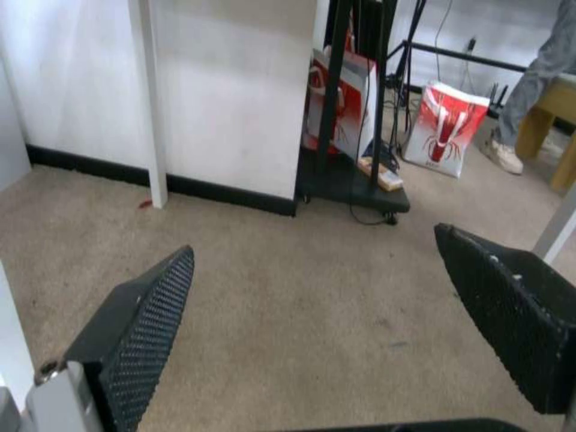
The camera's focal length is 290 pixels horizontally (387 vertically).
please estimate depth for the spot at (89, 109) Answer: About 89.6 cm.
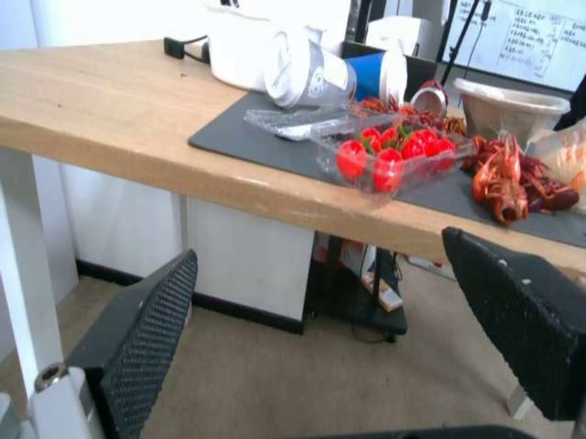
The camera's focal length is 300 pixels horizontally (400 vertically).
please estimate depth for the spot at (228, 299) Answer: About 113.3 cm.
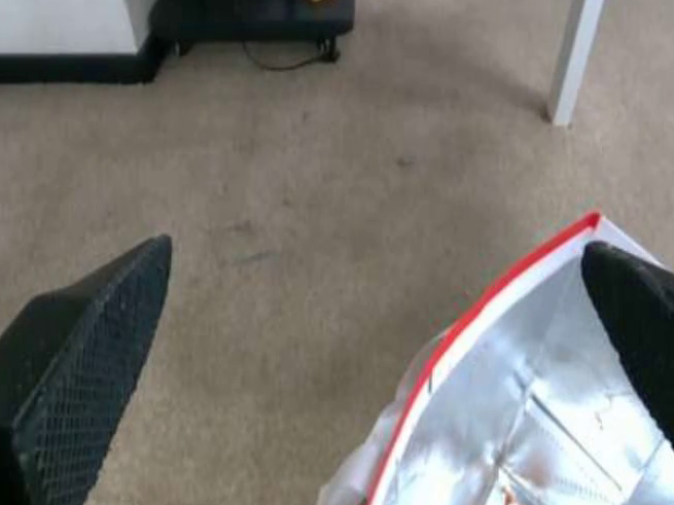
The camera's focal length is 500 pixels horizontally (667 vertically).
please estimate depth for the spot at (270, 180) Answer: About 82.9 cm.
